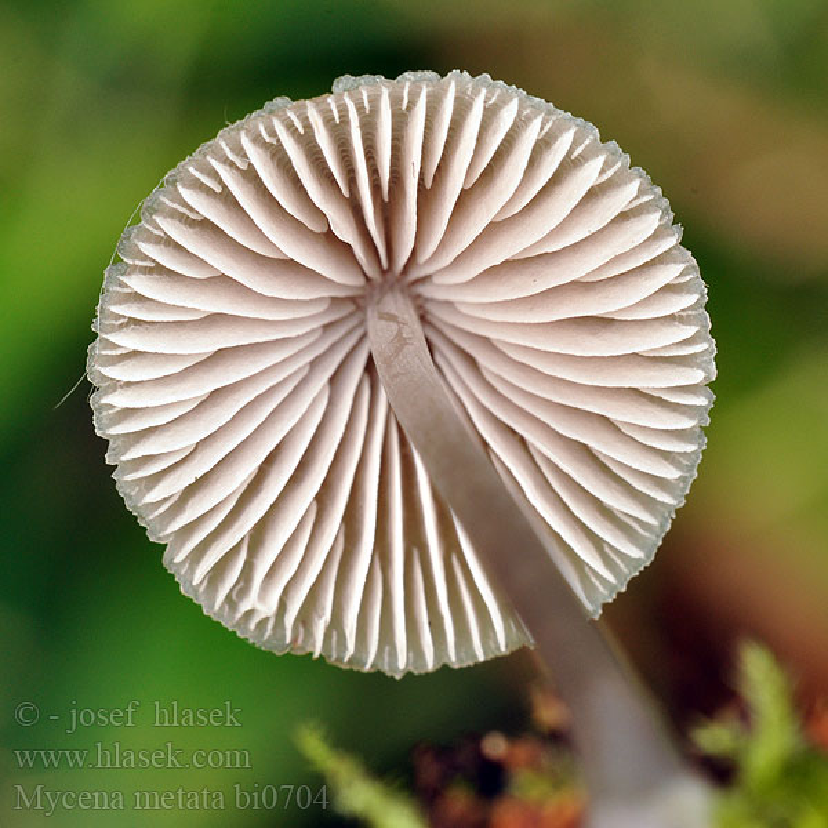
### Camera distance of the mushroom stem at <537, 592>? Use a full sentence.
The mushroom stem at <537, 592> has a depth from the camera of 27 millimetres.

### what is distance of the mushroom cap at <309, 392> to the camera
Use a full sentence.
The mushroom cap at <309, 392> is at a depth of 36 millimetres.

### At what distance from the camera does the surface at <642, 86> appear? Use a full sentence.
From the lens, the surface at <642, 86> is about 40 millimetres away.

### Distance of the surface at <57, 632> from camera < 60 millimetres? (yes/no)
yes

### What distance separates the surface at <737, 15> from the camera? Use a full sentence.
The range from the camera to the surface at <737, 15> is 39 millimetres.

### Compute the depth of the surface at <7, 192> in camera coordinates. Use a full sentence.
Measured from the camera, the surface at <7, 192> is 38 millimetres away.

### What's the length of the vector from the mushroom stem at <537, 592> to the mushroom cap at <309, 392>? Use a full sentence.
The estimated distance from the mushroom cap at <309, 392> to the mushroom stem at <537, 592> is 12 millimetres.

